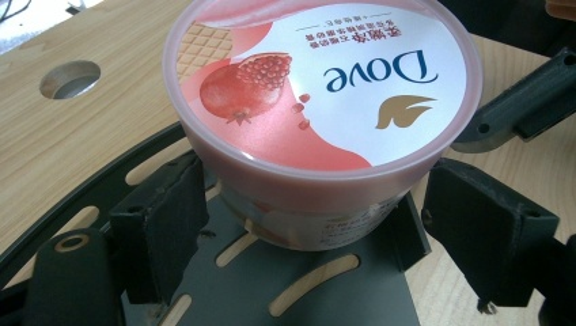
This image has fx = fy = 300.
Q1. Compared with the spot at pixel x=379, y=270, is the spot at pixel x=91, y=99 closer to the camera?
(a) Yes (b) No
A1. (b)

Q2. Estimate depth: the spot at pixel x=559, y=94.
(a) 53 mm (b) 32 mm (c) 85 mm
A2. (c)

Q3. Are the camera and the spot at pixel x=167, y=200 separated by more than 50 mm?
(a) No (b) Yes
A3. (b)

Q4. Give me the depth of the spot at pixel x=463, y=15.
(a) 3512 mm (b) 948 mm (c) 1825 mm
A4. (b)

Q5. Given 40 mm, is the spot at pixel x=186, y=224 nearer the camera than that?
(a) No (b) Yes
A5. (a)

